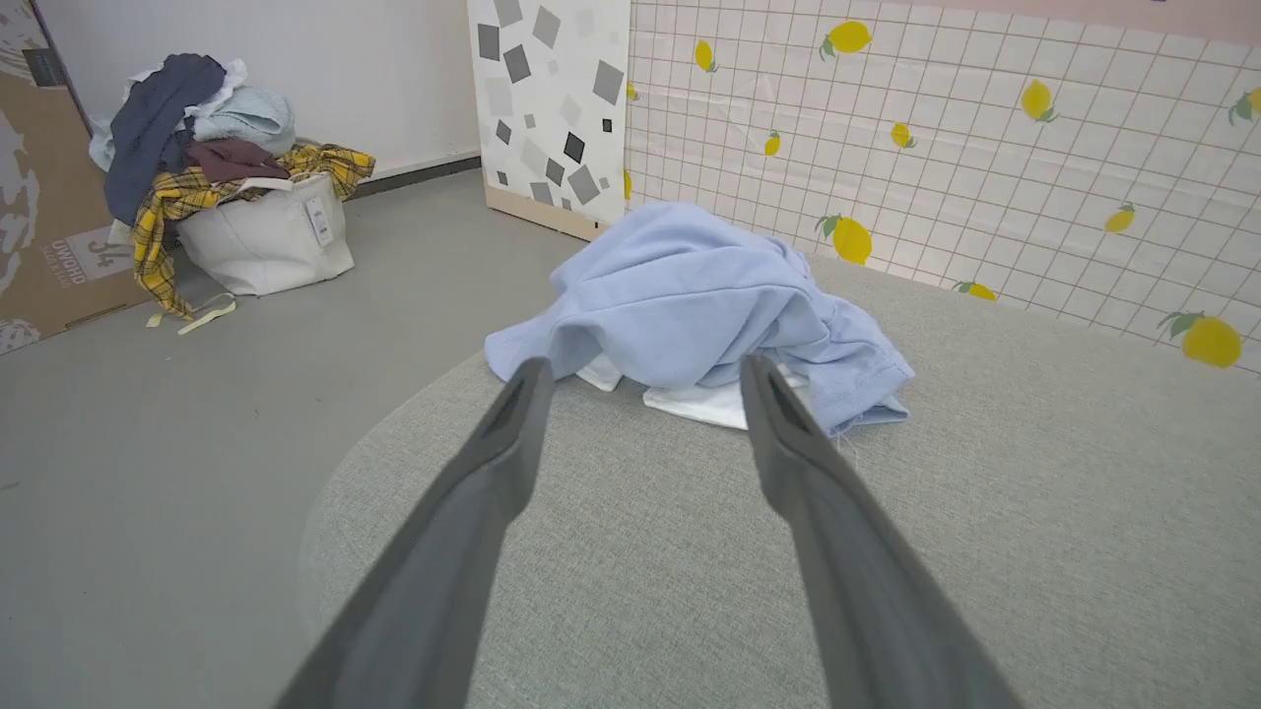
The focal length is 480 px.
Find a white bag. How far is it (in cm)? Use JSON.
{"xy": [270, 239], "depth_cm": 101.9}
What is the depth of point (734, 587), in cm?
21.9
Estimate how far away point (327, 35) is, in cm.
134.7
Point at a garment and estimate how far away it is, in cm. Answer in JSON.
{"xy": [690, 299], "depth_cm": 26.9}
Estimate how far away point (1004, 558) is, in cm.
22.3
